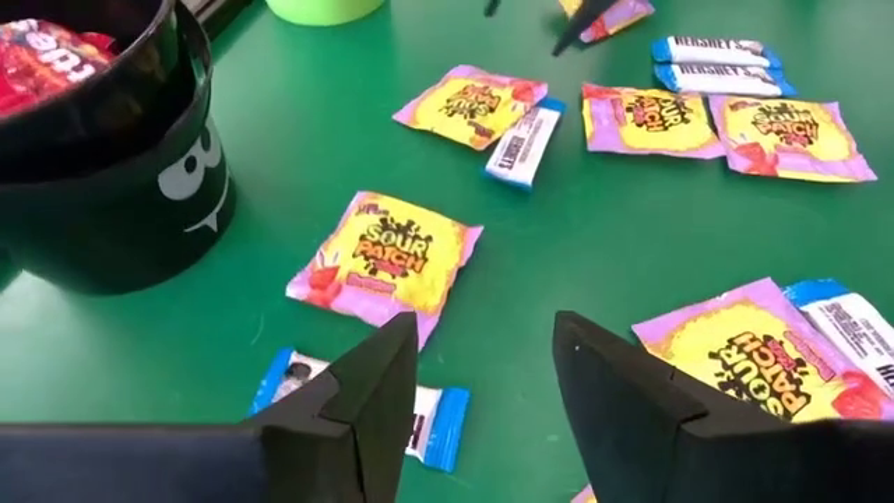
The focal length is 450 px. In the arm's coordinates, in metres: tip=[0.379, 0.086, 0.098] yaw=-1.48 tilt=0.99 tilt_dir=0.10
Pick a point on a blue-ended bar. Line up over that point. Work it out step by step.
Blue-ended bar: pixel (444, 428)
Going straight down, the gripper lands at: (480, 445)
Offset right in the image ≈ -0.015 m
Offset up in the image ≈ 0.006 m
Image right, in the arm's axes = (cos(yaw), sin(yaw)) = (cos(-1.48), sin(-1.48)) = (0.091, -0.996)
Image up, in the arm's axes = (-sin(yaw), cos(yaw)) = (0.996, 0.091)
Move = offset right × image right + offset up × image up = -0.015 × (0.091, -0.996) + 0.006 × (0.996, 0.091) = (0.005, 0.015) m
New position = tip + move = (0.379, 0.086) + (0.005, 0.015) = (0.384, 0.101) m
Distance to move = √(0.005² + 0.015²) = 0.016 m
Already lined up (within 0.02 m)? 0.016 < 0.02, so yes
